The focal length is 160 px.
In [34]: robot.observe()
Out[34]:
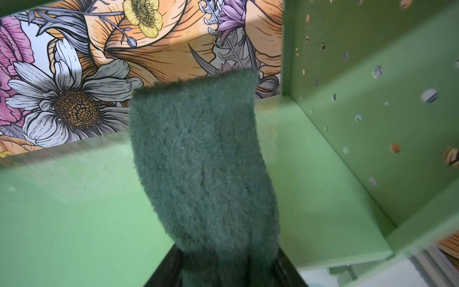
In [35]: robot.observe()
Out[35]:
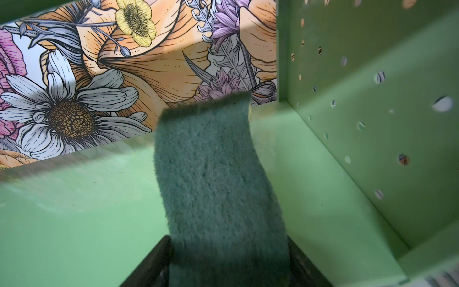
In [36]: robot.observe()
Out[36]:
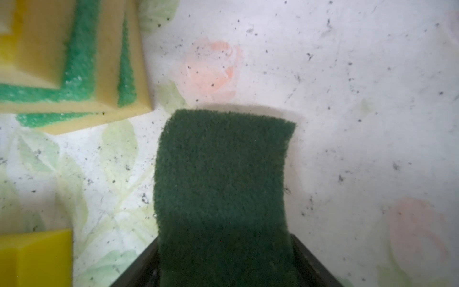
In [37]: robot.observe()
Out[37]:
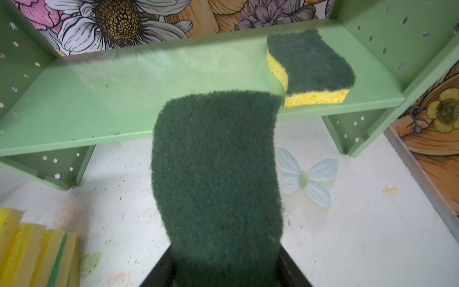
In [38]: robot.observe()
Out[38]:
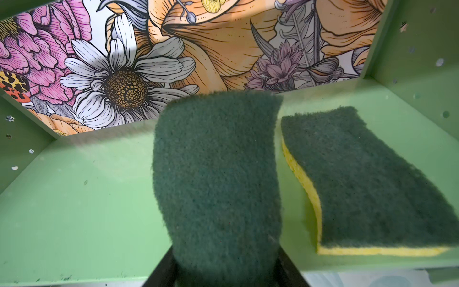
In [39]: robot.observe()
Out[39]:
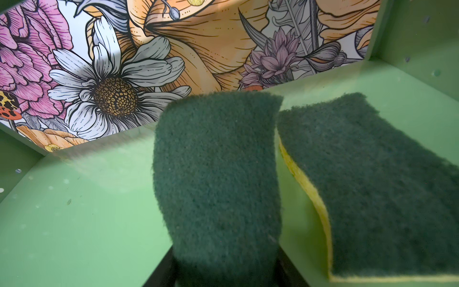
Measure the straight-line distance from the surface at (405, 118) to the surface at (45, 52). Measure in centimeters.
49.9 centimetres

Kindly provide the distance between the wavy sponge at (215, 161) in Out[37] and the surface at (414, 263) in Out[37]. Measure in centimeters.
30.0 centimetres

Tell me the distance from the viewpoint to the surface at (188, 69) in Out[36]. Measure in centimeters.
11.1 centimetres

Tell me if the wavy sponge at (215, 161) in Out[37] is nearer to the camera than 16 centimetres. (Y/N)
Y

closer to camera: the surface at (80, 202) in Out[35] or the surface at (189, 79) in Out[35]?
the surface at (80, 202) in Out[35]

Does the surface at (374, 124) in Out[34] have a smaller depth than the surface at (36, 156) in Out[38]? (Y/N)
Y

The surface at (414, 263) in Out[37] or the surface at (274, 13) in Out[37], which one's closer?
the surface at (414, 263) in Out[37]

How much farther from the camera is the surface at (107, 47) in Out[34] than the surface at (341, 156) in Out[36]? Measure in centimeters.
18.3 centimetres

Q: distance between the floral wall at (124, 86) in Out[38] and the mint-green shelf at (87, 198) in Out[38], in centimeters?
26.1 centimetres

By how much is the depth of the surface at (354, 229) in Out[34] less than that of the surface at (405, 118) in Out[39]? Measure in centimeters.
2.6 centimetres

